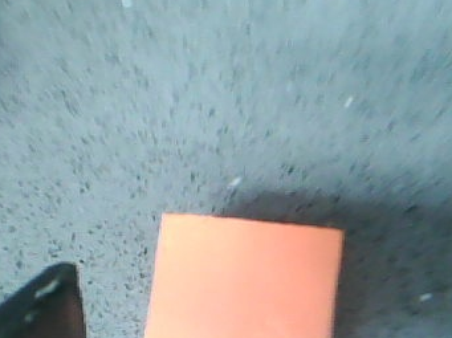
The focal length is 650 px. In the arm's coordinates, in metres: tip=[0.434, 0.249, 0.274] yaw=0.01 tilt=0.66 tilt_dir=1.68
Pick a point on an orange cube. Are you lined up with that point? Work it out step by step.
Orange cube: pixel (243, 296)
Where the gripper would land if lowered vertically: (347, 320)
Error right in the image ≈ -0.030 m
Error up in the image ≈ 0.007 m
Image right, in the arm's axes = (cos(yaw), sin(yaw)) = (cos(0.01), sin(0.01)) = (1.000, 0.010)
Image up, in the arm's axes = (-sin(yaw), cos(yaw)) = (-0.010, 1.000)
Move = error right × image right + error up × image up = -0.030 × (1.000, 0.010) + 0.007 × (-0.010, 1.000) = (-0.030, 0.007) m
New position = tip + move = (0.434, 0.249) + (-0.030, 0.007) = (0.404, 0.256) m
Length of the move = √((-0.030)² + 0.007²) = 0.031 m
Lined up (within 0.02 m)? 0.031 ≥ 0.02, so no
